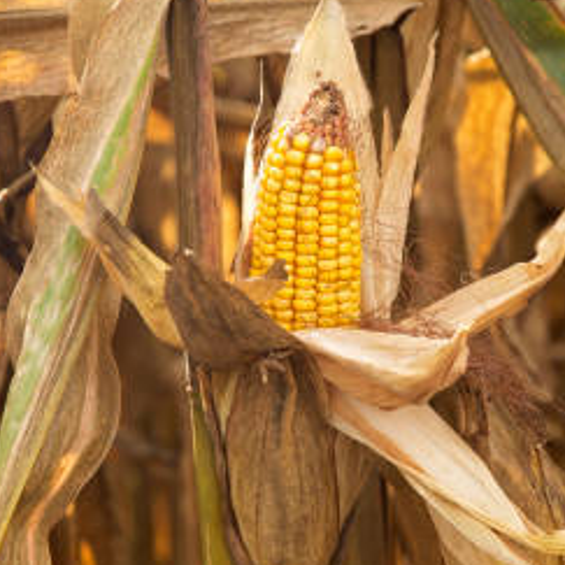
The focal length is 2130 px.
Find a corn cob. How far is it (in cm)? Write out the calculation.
Pixel: (310, 217)
Endpoints: (308, 326), (322, 84)
Size in pixels = √((322 − 308)² + (326 − 84)²) = 242 px
True size ≈ 10.5 cm
Distance = focal length × true size / size in pixels = 2130 × 10.5 / 242 = 92.4 cm
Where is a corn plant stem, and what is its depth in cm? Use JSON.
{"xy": [212, 521], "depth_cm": 96.8}
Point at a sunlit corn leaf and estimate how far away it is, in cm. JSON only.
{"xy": [36, 501], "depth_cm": 90.6}
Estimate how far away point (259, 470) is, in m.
0.95
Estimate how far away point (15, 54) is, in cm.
102.9
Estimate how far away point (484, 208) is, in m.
1.30
